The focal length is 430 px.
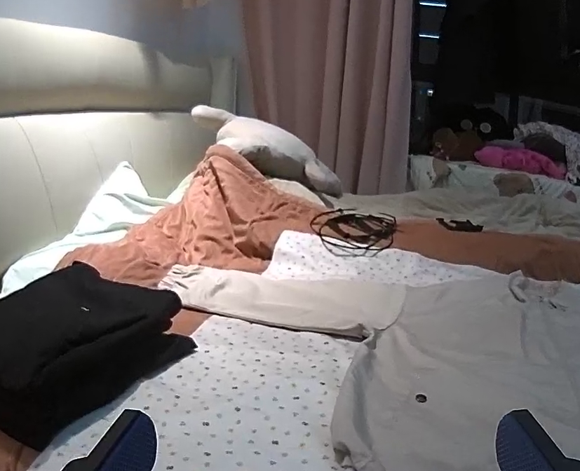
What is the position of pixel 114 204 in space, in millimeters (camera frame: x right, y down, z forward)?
(-492, -97, 1142)

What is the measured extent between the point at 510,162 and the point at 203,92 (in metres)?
1.495

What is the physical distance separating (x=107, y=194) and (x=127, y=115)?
0.341m

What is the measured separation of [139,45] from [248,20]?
708mm

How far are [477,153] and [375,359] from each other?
1.754 m

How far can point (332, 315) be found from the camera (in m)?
0.785

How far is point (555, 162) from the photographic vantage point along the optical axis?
1.855 meters

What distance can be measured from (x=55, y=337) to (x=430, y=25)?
114.31 inches

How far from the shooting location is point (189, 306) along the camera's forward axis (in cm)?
80.7

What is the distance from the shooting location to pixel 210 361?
2.011ft

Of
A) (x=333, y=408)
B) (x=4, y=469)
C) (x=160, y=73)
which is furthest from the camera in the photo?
(x=160, y=73)

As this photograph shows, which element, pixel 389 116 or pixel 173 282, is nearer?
pixel 173 282

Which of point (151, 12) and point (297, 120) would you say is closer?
point (151, 12)

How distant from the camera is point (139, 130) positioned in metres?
1.368

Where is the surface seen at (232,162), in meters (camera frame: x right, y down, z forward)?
(-0.164, -0.208, 1.210)

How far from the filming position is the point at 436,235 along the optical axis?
1.115 m

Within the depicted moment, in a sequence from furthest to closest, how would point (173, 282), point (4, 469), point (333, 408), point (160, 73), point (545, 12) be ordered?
point (545, 12)
point (160, 73)
point (173, 282)
point (333, 408)
point (4, 469)

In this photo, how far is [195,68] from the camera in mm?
1745

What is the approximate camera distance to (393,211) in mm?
1473

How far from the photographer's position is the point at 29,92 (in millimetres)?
910

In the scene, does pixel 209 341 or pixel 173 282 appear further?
pixel 173 282

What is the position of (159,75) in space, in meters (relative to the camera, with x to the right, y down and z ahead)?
(-0.490, -0.608, 1.489)

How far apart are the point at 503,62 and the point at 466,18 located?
41.8 cm
